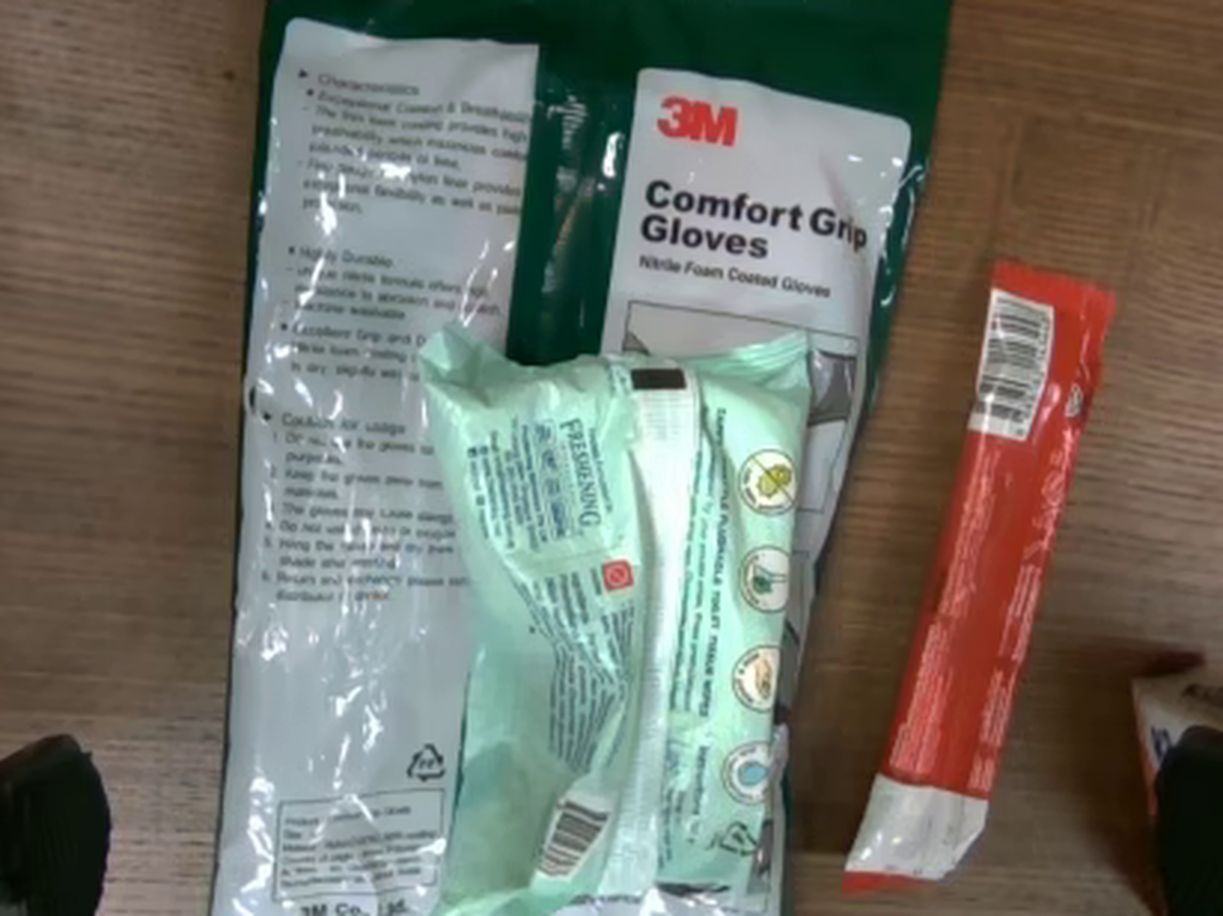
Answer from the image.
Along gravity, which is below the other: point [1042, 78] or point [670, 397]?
Point [1042, 78]

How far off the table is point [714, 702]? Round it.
~4 cm

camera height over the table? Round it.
~22 cm

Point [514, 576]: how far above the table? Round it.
~5 cm

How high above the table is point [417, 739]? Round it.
~2 cm

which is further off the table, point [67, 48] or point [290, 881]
Point [290, 881]

